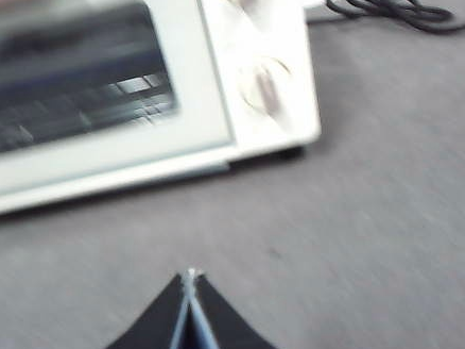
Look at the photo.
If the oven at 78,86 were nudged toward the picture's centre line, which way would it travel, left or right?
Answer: right
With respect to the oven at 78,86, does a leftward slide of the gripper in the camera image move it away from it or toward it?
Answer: toward it
